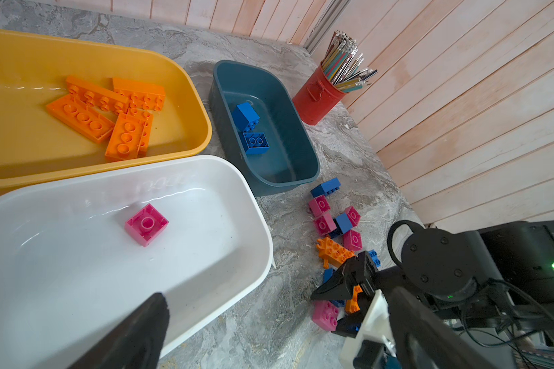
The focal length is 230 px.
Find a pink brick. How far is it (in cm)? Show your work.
Location: (148, 222)
Opposite edges: (136, 214), (156, 235)
Size in pixels = √((156 − 136)² + (235 − 214)²) = 29 px
Real size ≈ 3.2 cm
Distance = focal length × real size ÷ size in pixels = 230 × 3.2 ÷ 29 = 25.4 cm
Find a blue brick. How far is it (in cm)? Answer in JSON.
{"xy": [245, 115], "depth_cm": 41.6}
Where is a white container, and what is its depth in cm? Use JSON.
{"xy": [58, 272], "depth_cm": 21.6}
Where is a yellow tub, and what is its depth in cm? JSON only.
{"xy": [20, 149], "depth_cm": 24.1}
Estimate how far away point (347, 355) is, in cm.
23.4
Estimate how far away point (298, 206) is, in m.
0.44
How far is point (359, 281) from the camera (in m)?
0.29
